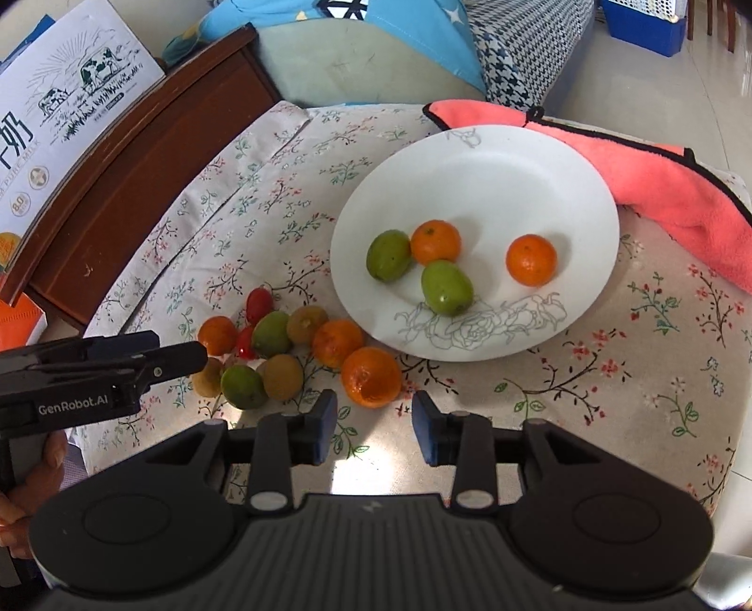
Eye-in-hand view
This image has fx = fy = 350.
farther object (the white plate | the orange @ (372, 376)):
white plate
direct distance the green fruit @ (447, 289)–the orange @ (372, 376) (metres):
0.062
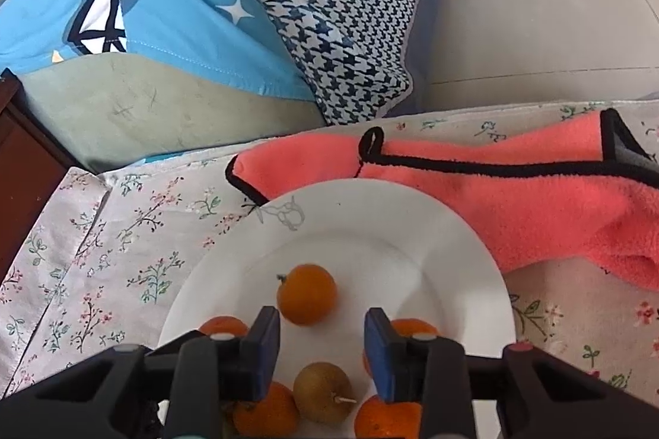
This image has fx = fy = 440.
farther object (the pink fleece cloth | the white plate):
white plate
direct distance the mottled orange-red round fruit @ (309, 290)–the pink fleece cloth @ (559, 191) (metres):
0.126
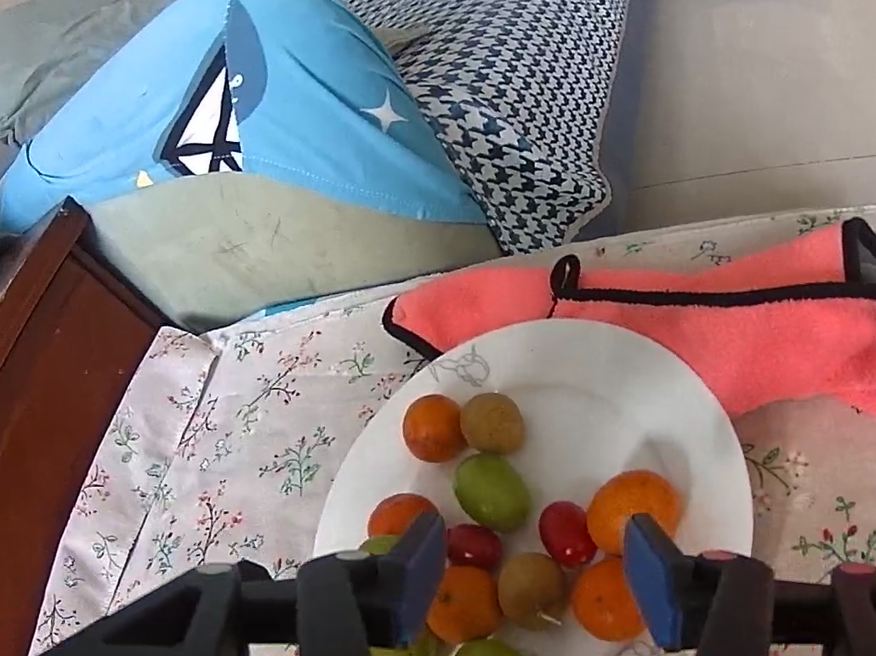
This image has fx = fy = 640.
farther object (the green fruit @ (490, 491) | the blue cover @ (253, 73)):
blue cover
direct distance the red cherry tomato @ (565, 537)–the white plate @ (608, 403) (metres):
0.064
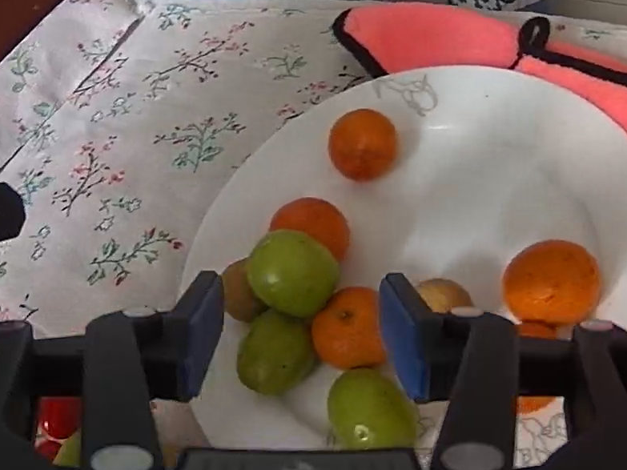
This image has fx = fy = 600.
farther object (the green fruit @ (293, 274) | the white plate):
white plate
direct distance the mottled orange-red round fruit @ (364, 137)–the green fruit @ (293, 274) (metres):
0.073
